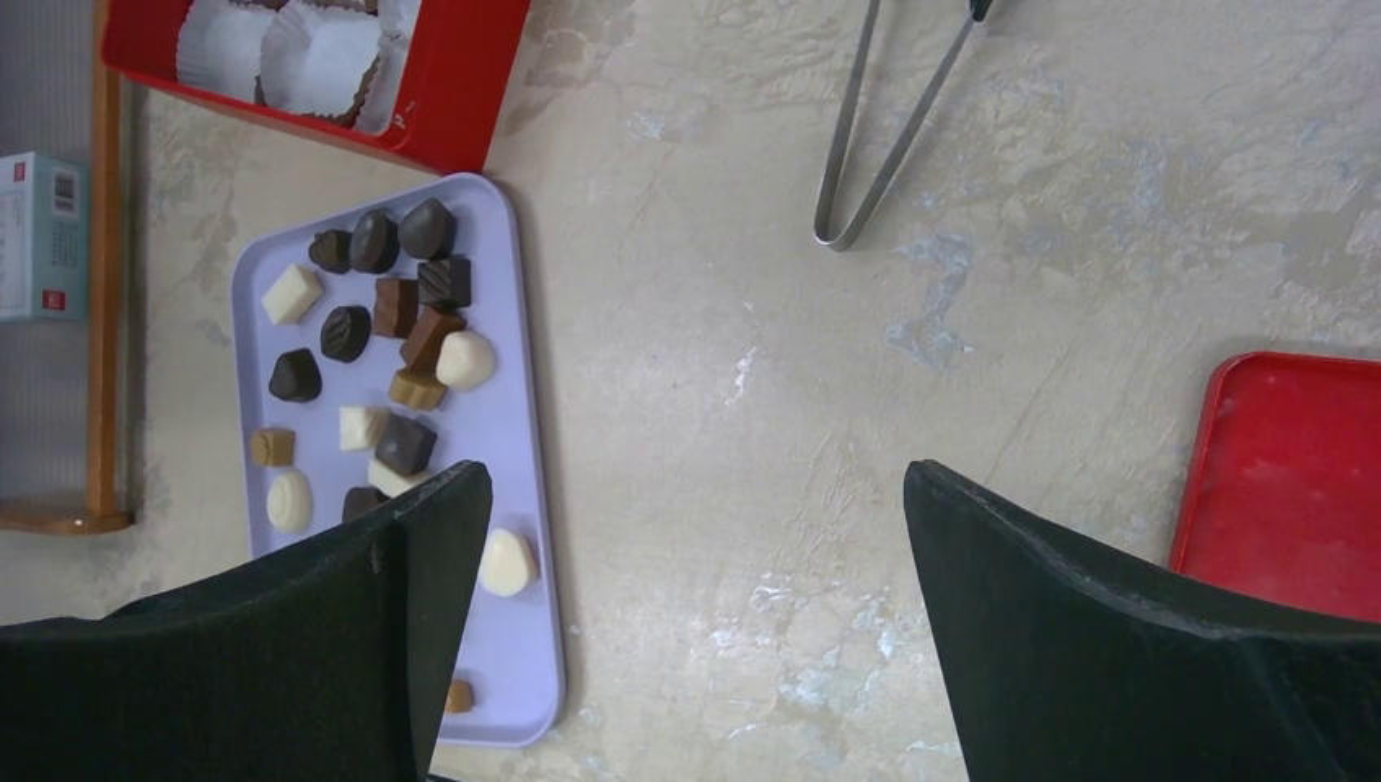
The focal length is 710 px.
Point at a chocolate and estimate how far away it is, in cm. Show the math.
Position in the image: (347, 321)
Edge pixels: (346, 307), (346, 362)
Size in the image = 362 - 307 = 55 px
Real size ≈ 3.3 cm
Distance from the camera = focal length · real size / size in the image = 710 · 3.3 / 55 = 42.6 cm
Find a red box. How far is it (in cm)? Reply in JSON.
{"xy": [468, 33], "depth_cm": 35.3}
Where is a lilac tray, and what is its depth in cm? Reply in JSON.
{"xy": [510, 667], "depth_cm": 38.0}
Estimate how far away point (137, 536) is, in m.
0.506
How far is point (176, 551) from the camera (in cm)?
49.0
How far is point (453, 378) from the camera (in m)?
0.380
